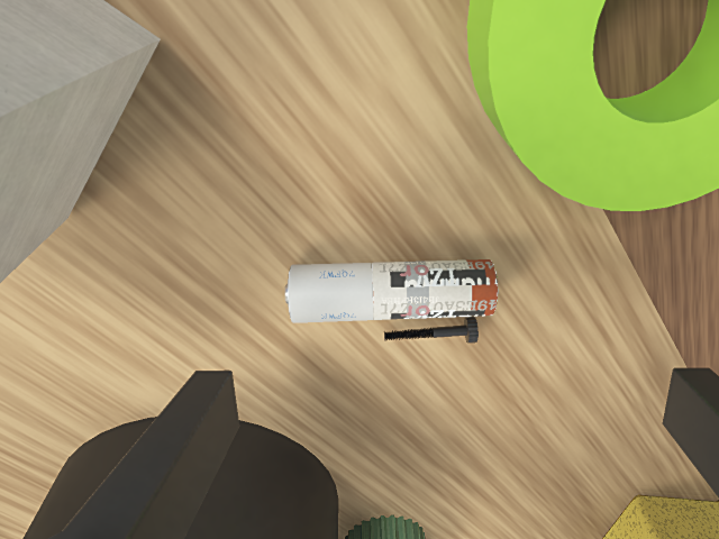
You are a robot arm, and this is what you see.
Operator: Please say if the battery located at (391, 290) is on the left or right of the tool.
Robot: For the battery located at (391, 290), it's left.
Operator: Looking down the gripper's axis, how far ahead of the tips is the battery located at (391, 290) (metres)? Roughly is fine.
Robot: Around 0.02 metres to go.
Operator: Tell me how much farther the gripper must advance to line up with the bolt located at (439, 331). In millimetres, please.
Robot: Something like 35 millimetres.
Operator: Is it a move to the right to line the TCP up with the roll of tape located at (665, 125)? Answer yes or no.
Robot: Yes.
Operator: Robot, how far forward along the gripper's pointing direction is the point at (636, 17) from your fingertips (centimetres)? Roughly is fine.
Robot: 3 centimetres in the pointing direction.
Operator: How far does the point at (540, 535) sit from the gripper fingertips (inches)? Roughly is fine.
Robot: The fingertips are 5 inches from the point at (540, 535).
